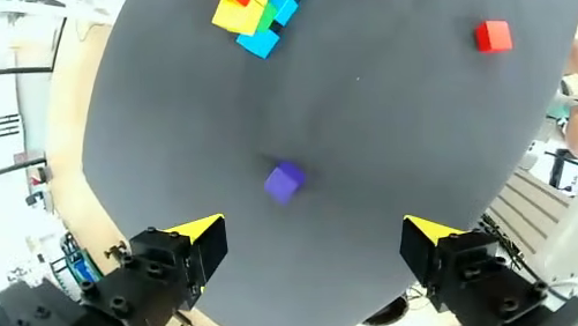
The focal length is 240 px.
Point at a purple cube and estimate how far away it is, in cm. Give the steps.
Position in the image: (284, 182)
Edges: (271, 170), (296, 191)
Size in the image = √((296 − 271)² + (191 − 170)²) = 33 px
Physical size ≈ 3.4 cm
Depth = focal length × physical size / size in the image = 240 × 3.4 / 33 = 24.7 cm
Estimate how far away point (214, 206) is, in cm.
31.1
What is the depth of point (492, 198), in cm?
22.7
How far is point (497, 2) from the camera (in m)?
0.199
